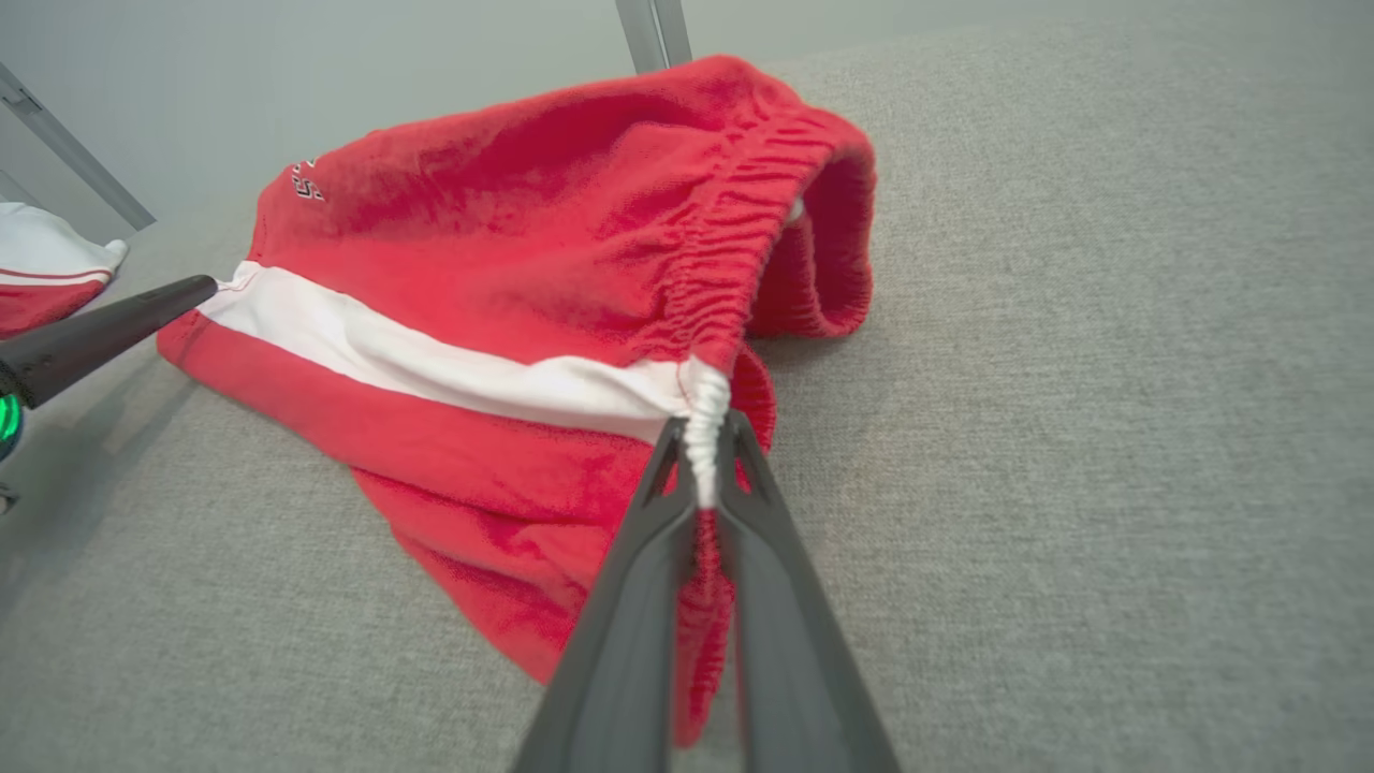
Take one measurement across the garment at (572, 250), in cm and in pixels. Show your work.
True span ≈ 16.5 cm
Edges: (363, 489), (739, 60)
Span in the image = √((739 - 363)² + (489 - 60)²) = 570 px
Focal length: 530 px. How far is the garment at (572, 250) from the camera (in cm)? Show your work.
Distance = focal length · true span / span in the image = 530 · 16.5 / 570 = 15.3 cm
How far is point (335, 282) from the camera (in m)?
0.22
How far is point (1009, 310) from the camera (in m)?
0.15
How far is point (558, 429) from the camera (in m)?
0.14
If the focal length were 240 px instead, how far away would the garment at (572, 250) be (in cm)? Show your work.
Distance = focal length · true span / span in the image = 240 · 16.5 / 570 = 6.9 cm
